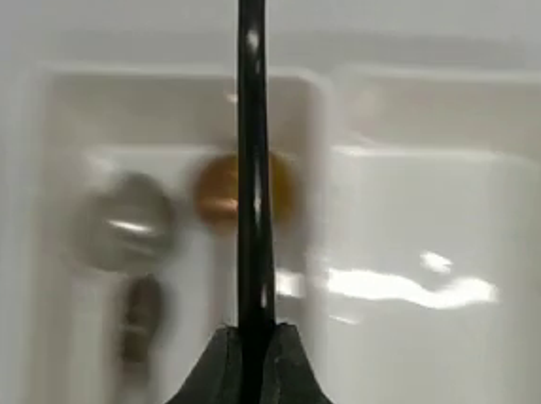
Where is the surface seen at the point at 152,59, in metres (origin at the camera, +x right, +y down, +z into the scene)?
(-0.071, -0.085, 0.457)

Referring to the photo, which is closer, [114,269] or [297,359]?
[297,359]

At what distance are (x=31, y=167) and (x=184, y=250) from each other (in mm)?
104

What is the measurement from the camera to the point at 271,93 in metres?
0.370

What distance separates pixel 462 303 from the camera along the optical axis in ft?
1.375

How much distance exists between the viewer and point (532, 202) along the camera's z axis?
0.431 meters

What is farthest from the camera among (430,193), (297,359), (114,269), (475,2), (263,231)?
(475,2)

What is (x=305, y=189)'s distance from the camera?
43.0cm

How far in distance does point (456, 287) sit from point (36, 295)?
23.9cm

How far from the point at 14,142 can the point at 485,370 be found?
303mm

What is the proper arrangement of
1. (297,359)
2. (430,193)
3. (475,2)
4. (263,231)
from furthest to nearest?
1. (475,2)
2. (430,193)
3. (263,231)
4. (297,359)

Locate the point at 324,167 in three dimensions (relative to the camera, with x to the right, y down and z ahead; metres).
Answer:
(0.031, -0.020, 0.429)

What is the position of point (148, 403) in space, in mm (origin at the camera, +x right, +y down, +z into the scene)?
(-67, 111, 408)

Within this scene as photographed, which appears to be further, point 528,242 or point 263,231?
point 528,242

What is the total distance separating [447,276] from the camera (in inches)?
16.63

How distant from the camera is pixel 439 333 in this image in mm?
416

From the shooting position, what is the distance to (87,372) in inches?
16.31

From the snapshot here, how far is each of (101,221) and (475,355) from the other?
0.219 metres

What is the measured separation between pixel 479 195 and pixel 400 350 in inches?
3.99

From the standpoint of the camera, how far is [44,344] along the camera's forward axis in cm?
42.0

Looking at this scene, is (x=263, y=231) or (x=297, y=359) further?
(x=263, y=231)

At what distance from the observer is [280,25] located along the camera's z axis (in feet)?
1.514

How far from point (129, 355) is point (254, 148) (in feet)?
0.961
